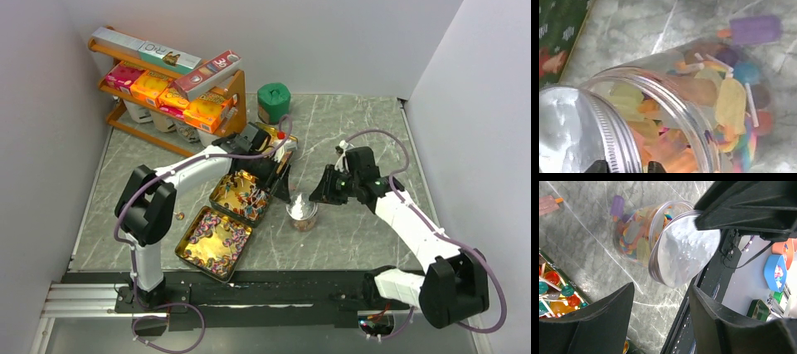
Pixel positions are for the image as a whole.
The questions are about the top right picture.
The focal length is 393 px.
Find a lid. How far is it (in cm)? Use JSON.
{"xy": [562, 143], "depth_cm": 17.8}
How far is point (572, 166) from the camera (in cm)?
17.6
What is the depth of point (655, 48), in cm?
26.3
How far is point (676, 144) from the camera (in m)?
0.16
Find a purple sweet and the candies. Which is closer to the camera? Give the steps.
Purple sweet: at (752, 28), depth: about 22.2 cm
Candies: at (731, 105), depth: about 19.2 cm
Comparison: 19.2 < 22.2
Closer: candies
